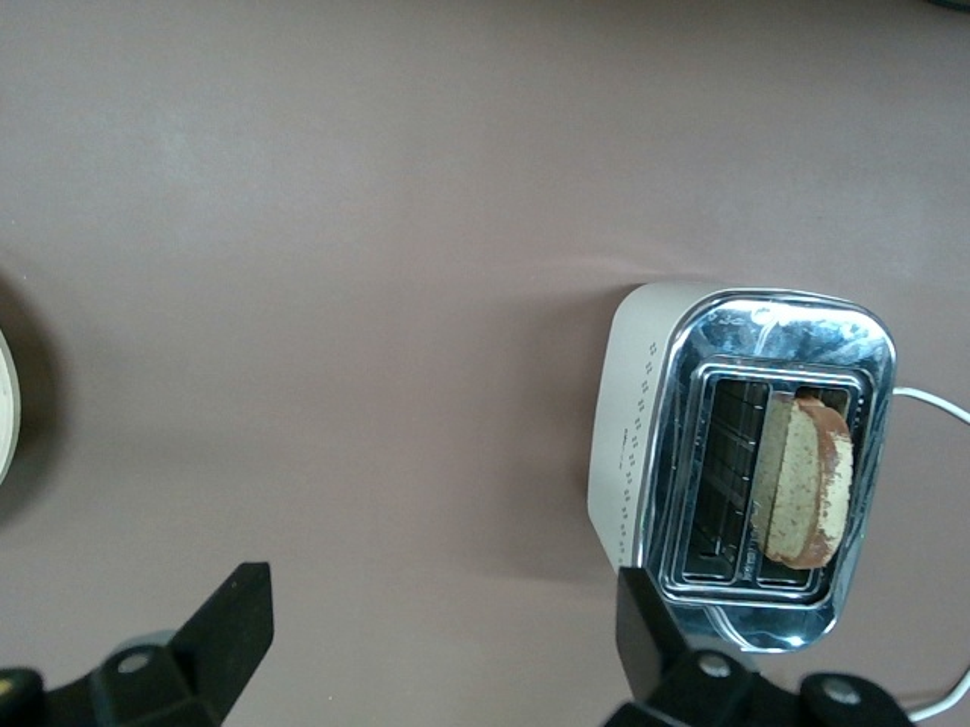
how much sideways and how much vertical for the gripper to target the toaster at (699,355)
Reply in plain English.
Shift 5.7 in to the right and 1.7 in up.
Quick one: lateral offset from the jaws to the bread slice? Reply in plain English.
8.0 in to the right, more or less.
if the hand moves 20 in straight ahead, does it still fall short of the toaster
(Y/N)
N
